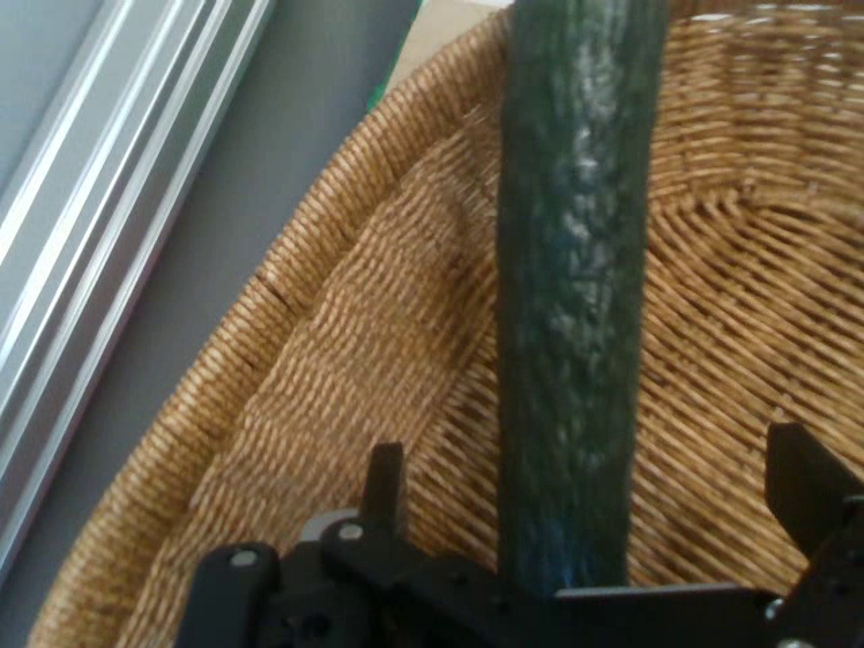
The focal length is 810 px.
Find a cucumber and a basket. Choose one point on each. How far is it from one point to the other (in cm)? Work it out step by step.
Cucumber: pixel (586, 57), depth ≈ 19.5 cm
Basket: pixel (355, 343), depth ≈ 24.0 cm
Offset in the image plane ≈ 9.1 cm
Depth offset = 24.0 − 19.5 = 4.5 cm
Total distance = √(offset in the image plane² + depth offset²) = √(9.1² + 4.5²) = 10.2 cm
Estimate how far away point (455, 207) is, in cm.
24.7
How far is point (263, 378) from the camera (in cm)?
22.2
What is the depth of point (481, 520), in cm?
24.7
